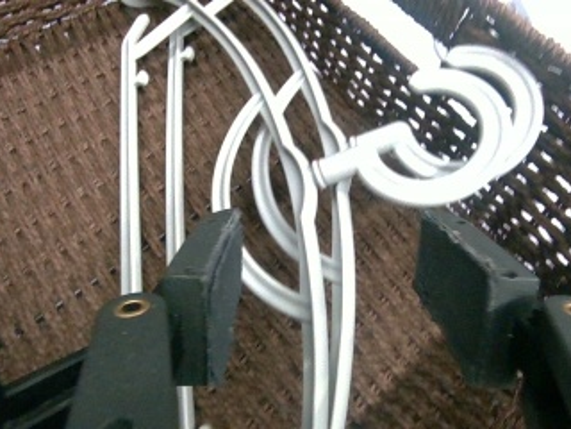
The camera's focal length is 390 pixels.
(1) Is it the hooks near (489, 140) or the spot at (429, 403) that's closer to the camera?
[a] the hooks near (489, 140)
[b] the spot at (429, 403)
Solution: a
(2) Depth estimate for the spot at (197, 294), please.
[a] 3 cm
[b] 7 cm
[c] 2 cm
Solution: b
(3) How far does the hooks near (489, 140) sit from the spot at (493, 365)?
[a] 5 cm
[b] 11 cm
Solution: b
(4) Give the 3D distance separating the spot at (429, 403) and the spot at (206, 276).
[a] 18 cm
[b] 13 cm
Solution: a
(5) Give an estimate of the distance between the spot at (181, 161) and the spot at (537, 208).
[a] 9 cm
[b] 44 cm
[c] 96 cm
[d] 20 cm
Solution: d
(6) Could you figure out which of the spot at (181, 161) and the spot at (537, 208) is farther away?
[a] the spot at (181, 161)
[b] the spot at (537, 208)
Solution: a
